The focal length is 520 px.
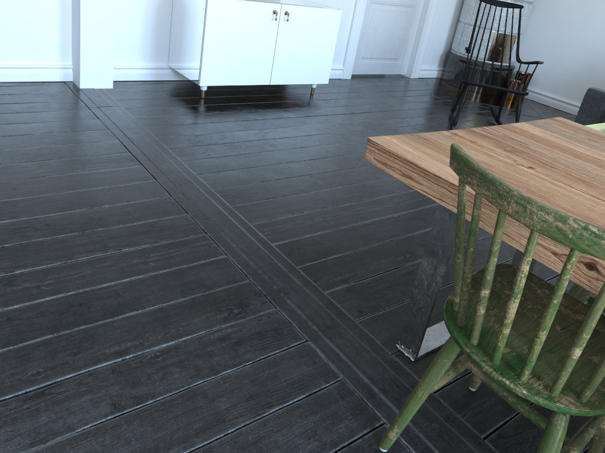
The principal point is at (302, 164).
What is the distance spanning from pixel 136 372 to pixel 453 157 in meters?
1.03

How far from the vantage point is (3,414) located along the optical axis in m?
1.24

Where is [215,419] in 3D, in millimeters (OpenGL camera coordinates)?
(-222, -652, -1327)

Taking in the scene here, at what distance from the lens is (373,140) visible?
1.33 metres

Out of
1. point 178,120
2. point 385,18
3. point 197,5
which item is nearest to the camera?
point 178,120

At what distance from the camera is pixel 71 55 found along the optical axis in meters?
3.63

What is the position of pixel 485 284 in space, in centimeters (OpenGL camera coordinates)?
(35, -23, -101)

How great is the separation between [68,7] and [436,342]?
315cm

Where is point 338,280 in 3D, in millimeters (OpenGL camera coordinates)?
(137, -444, -1990)

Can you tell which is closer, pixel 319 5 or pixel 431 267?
pixel 431 267

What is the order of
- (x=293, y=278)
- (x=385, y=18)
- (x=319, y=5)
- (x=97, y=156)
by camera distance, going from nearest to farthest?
1. (x=293, y=278)
2. (x=97, y=156)
3. (x=385, y=18)
4. (x=319, y=5)

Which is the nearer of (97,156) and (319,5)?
(97,156)

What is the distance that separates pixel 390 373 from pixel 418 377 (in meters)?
0.09

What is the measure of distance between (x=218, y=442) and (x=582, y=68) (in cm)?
546

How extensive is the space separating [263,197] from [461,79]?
395 cm

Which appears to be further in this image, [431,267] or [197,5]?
[197,5]

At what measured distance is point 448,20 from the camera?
5.90 meters

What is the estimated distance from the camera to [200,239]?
6.84 feet

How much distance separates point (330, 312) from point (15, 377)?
95 centimetres

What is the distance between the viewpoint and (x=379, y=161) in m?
1.31

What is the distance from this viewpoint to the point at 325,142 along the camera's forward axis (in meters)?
3.40

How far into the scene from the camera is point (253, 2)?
3.68 metres

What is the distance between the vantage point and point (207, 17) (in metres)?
3.52
